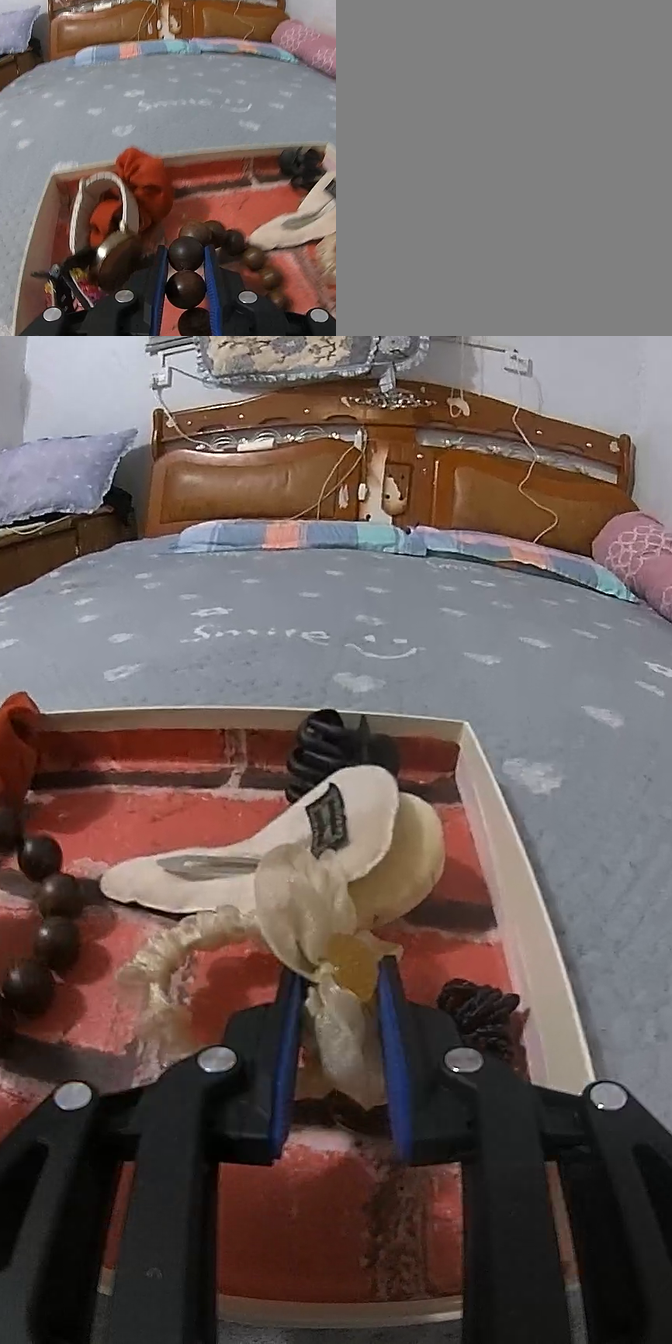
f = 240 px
> Work out which of the tray at [33, 241] and the beads at [186, 284] is closer to the camera.
the beads
> Less than 40 centimetres between the lens and the orange scrunchie at [147, 180]?
yes
> Would you say the surface at [123, 116] sits under 70 centimetres away from the camera?
yes
> More than 31 centimetres between the camera and the surface at [155, 184]?
no
> distance from camera to the surface at [167, 1] (centimeters)? Round it.
137 centimetres
> How much distance lies between the tray at [33, 241] and the orange scrunchie at [147, 180], point to point (centimeters)? Round it.
10 centimetres
> Compute the norm of the vector from the beads at [186, 284] to the surface at [6, 92]. I need it in centimeters. Round it.
109 centimetres
